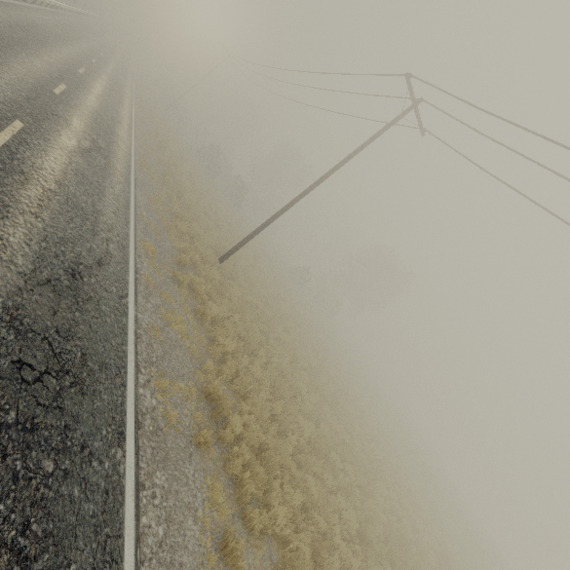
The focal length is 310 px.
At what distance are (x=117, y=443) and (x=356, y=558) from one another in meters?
6.95

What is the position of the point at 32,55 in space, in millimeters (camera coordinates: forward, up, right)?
(13011, 9475, -10399)

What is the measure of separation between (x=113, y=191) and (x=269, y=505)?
10682 millimetres

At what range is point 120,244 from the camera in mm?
8906

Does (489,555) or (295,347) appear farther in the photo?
(489,555)

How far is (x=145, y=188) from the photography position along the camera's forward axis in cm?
1483

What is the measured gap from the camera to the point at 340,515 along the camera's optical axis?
983 cm

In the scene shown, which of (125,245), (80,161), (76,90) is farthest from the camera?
(76,90)

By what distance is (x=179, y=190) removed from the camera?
19.1 m

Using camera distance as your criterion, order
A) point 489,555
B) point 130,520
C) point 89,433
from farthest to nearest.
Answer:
1. point 489,555
2. point 89,433
3. point 130,520

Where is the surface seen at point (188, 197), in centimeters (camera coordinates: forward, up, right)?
(1876, 525, -577)

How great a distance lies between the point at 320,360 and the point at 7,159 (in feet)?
57.7

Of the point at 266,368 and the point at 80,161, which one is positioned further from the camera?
the point at 266,368

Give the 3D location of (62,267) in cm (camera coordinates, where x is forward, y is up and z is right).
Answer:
(623, 35, -441)

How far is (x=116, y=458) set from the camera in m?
4.61

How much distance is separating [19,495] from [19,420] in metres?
0.86

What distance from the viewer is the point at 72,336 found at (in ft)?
17.5

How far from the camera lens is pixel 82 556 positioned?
137 inches

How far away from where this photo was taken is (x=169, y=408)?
6421 millimetres

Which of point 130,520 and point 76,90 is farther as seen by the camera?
point 76,90
